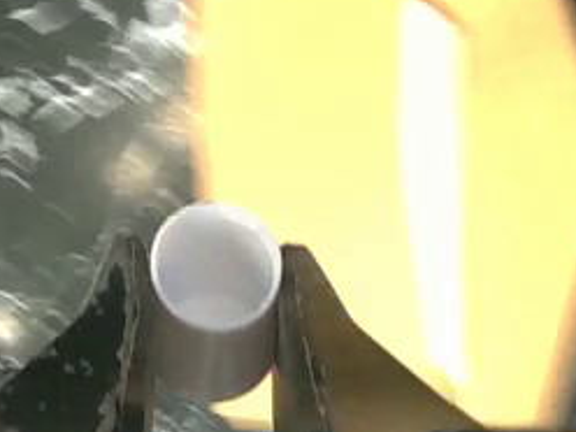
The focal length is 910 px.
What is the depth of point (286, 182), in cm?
34.8
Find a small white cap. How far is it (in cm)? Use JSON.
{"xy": [214, 258], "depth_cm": 12.6}
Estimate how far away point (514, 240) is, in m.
0.32
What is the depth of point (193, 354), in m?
0.12
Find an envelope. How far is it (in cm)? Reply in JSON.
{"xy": [400, 103], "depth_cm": 32.7}
